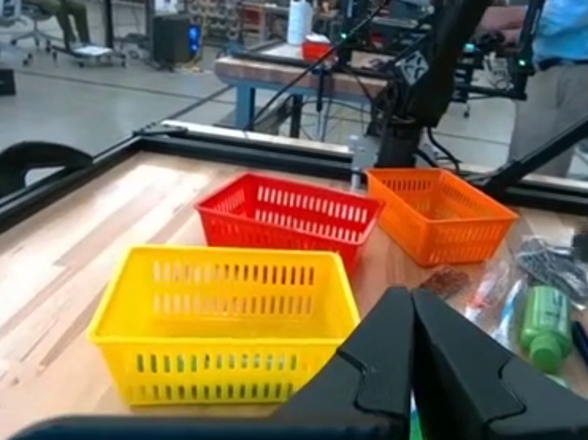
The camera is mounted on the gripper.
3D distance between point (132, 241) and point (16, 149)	202 millimeters.
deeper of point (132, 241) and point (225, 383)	Point (132, 241).
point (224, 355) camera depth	306 millimeters.
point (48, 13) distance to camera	4615 millimeters.
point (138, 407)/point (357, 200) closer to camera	Point (138, 407).
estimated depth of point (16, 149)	621 millimeters.
